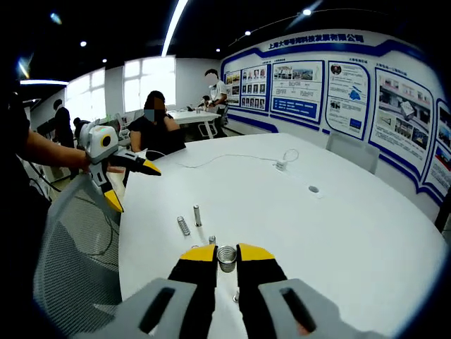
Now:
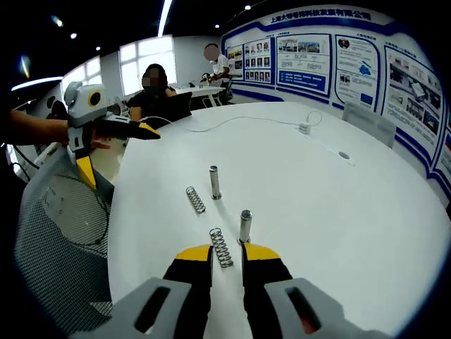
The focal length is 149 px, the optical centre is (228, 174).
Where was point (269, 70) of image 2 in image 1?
[264, 97]
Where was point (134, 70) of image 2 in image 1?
[136, 87]
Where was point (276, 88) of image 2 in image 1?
[270, 115]
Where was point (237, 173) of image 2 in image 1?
[215, 208]
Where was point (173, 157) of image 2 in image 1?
[169, 190]
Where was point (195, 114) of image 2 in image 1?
[189, 147]
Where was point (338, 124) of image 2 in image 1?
[318, 156]
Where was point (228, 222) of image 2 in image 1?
[204, 243]
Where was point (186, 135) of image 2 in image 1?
[179, 171]
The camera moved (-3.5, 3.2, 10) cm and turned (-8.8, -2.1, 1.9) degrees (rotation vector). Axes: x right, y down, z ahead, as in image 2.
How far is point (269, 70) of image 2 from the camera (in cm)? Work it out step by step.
Same point in image 1: (264, 97)
Lens distortion: too large to triangulate
Estimated depth ≈ 238.1 cm
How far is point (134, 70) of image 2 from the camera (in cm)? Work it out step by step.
Same point in image 1: (136, 87)
Lens distortion: too large to triangulate
Estimated depth ≈ 278.3 cm
